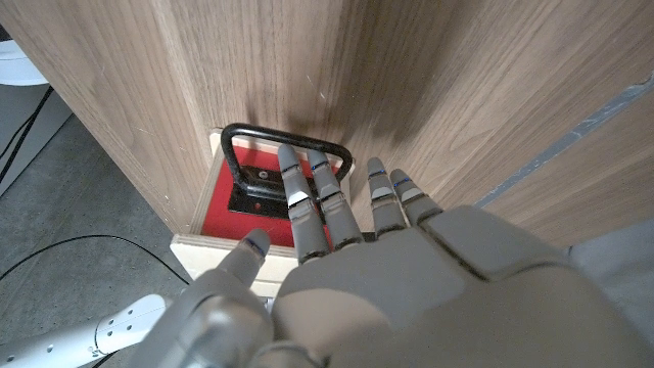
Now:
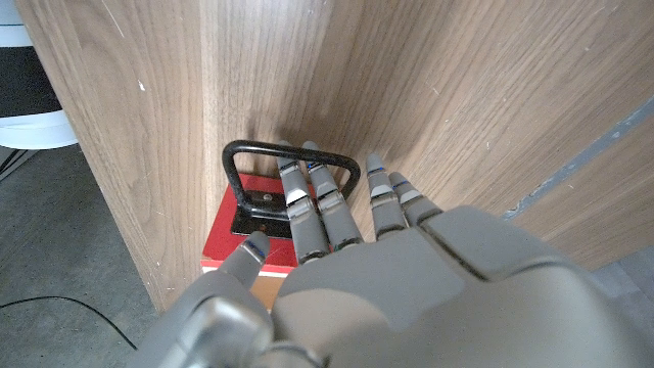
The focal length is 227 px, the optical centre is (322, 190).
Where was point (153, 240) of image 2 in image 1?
[150, 168]
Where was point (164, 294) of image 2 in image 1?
[185, 231]
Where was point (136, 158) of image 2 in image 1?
[78, 42]
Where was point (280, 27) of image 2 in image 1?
out of view
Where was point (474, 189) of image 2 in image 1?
[579, 46]
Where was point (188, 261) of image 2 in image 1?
[195, 192]
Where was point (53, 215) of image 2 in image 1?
[97, 169]
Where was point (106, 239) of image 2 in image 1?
hidden
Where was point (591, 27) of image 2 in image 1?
out of view
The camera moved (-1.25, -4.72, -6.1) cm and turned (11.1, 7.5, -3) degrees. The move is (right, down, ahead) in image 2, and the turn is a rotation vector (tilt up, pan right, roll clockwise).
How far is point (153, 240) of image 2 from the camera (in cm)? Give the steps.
Same point in image 1: (150, 168)
Lens distortion: small
Corrected for the turn = (150, 168) rotated by (-11.1, -7.5, 3) degrees = (99, 201)
Shift in x = 99 − 153 = -54 px
Pixels from centre = 99 − 322 = -223 px
Depth = (focal length × move right − pixels from centre × move ahead) / shift = (227 × (-1.25) − (-223) × (-6.1)) / (-54) = (-283.75 − 1360.3) / (-54) = -1644.05 / (-54) = 30.4 cm
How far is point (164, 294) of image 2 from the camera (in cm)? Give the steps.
Same point in image 1: (185, 231)
Lens distortion: small, but non-square pixels can throw off triangulation
Depth by eye ≈ 41.3 cm
